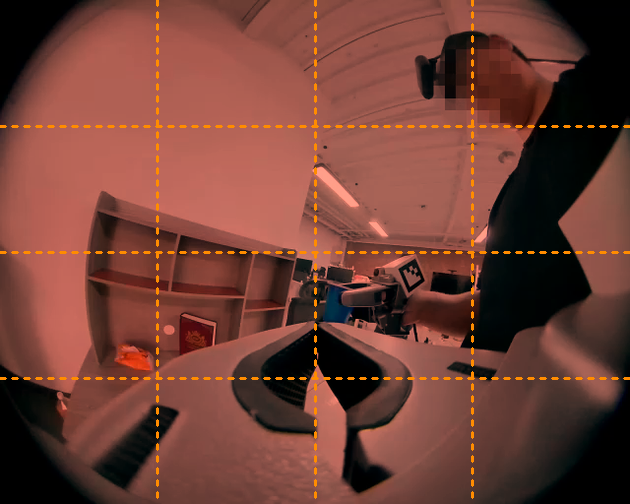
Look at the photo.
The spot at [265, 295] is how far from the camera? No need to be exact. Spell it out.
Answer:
Eighty-four centimetres.
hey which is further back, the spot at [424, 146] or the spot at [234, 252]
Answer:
The spot at [424, 146].
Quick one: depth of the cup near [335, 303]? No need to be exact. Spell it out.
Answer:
Twenty-six centimetres.
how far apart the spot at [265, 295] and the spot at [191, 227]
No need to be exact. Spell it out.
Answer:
Fifty-four centimetres.
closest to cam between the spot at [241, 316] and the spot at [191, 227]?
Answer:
The spot at [191, 227].
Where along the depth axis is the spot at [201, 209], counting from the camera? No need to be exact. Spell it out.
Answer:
Fifty-five centimetres.
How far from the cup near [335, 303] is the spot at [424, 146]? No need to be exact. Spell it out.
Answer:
Two hundred twenty-one centimetres.
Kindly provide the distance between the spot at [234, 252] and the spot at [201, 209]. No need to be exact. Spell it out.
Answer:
Twenty-five centimetres.
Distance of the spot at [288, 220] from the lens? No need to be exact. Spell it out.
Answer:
Ninety-three centimetres.
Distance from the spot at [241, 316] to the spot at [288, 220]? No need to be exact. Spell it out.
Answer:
Sixty-one centimetres.
